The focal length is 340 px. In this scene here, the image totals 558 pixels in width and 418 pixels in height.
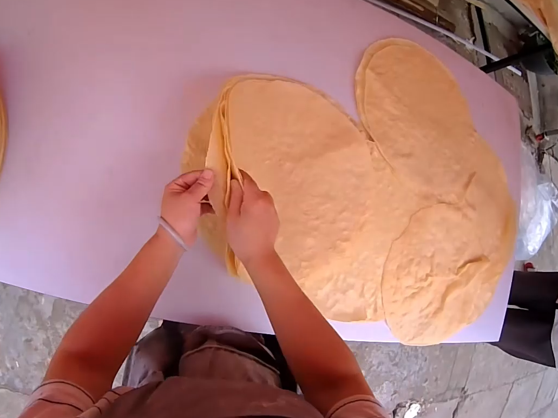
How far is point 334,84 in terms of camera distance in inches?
26.14

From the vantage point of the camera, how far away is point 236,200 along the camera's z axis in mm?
447

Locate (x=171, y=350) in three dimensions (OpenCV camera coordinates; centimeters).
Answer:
(-17.0, 22.7, 48.3)

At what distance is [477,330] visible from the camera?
2.526 feet

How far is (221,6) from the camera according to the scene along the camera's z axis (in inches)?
23.93

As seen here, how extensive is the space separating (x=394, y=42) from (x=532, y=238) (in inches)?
45.86

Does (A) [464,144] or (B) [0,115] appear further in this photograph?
(A) [464,144]

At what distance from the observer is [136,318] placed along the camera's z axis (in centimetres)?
36.1

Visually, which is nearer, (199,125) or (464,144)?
(199,125)

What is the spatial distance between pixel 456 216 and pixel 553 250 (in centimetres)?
233.0

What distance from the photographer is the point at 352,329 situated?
24.83 inches

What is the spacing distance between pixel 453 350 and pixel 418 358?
0.308 m

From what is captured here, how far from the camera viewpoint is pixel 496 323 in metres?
0.802

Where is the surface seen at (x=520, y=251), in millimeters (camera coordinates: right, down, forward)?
(1125, 169, 1235)

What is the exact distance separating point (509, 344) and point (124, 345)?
152.2 centimetres

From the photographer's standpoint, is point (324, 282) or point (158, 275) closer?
point (158, 275)

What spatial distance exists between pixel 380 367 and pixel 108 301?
1.558 m

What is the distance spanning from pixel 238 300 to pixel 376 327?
1.029 ft

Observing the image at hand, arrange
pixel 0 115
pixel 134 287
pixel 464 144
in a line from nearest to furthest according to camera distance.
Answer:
pixel 134 287
pixel 0 115
pixel 464 144

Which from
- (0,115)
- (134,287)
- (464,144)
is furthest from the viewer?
(464,144)

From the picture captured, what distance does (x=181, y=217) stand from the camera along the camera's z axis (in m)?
0.414

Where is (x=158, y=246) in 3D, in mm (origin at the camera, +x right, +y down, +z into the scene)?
(-151, 47, 400)

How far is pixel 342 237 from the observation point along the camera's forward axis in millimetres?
621
